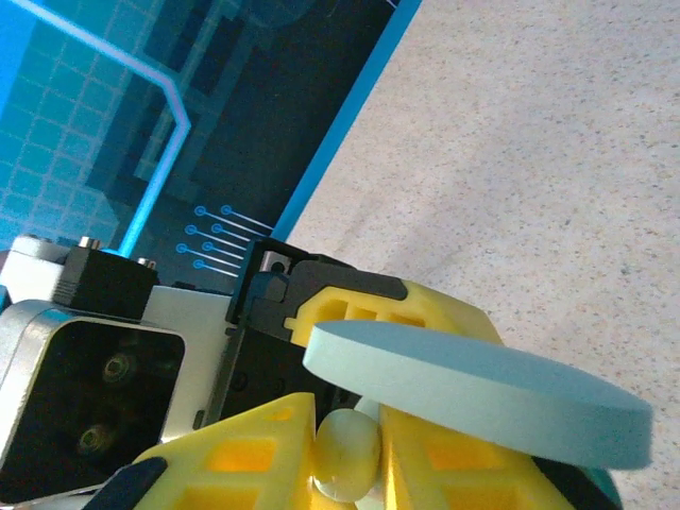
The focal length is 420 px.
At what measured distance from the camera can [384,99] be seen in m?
0.622

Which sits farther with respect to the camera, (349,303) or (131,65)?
(131,65)

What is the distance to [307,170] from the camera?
2.441ft

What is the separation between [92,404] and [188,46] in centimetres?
60.7

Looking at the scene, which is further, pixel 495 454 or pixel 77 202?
pixel 77 202

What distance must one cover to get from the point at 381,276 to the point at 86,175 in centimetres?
62.6

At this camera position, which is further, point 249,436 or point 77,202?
point 77,202

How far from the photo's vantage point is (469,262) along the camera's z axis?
0.425 meters

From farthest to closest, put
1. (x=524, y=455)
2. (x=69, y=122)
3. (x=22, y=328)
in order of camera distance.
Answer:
(x=69, y=122), (x=22, y=328), (x=524, y=455)

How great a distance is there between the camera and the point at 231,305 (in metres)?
0.152

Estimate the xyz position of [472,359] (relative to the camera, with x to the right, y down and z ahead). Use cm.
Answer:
(2.1, 1.6, 6.6)

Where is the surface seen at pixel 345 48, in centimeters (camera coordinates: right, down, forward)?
(0.7, -34.9, 68.4)

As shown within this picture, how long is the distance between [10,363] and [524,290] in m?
0.369

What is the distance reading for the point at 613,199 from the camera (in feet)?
1.115

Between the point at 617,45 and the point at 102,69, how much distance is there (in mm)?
599

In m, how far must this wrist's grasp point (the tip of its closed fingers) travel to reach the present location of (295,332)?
0.035

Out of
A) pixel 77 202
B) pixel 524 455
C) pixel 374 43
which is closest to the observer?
pixel 524 455

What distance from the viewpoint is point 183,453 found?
6.5 centimetres

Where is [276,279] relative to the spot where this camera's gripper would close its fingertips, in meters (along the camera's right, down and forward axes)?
(-0.022, -0.028, 0.041)

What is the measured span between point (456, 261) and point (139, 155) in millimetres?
485

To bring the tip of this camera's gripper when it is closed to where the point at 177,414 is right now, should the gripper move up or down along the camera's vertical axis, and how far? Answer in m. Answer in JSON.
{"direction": "down", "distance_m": 0.019}

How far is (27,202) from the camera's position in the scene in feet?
1.889

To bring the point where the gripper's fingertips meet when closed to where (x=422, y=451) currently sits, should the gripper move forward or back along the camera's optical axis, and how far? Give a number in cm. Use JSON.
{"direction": "back", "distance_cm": 2.8}

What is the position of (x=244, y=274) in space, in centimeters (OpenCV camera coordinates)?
(-3.5, 0.6, 15.2)

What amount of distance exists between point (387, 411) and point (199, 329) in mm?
87

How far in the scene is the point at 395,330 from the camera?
8.0 cm

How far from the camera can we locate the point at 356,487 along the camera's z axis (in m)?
0.082
